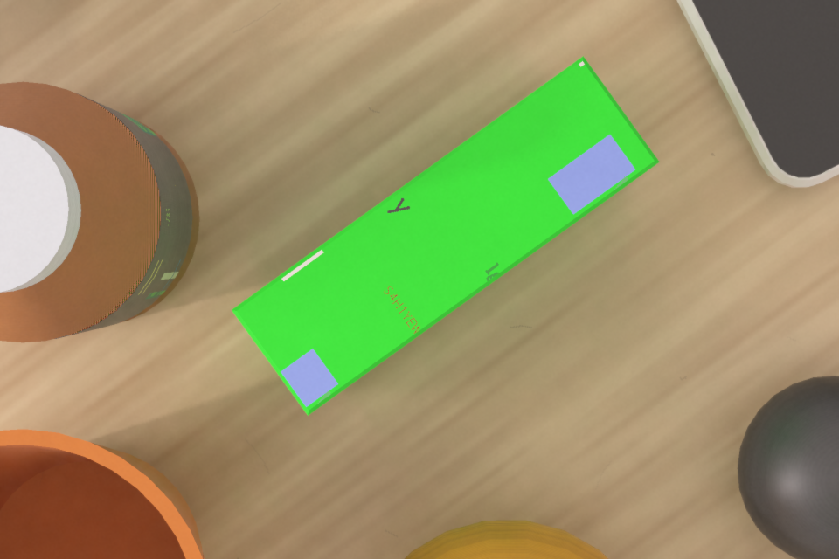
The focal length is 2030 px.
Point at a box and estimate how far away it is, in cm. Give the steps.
Location: (445, 236)
Edges: (270, 362), (621, 109)
Size in the image = √((621 − 270)² + (362 − 109)²) = 433 px
Real size ≈ 8.5 cm
Depth = focal length × real size ÷ size in the image = 2030 × 8.5 ÷ 433 = 39.8 cm
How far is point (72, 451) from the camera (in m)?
0.393
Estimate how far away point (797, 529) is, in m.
0.437
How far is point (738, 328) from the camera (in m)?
0.472
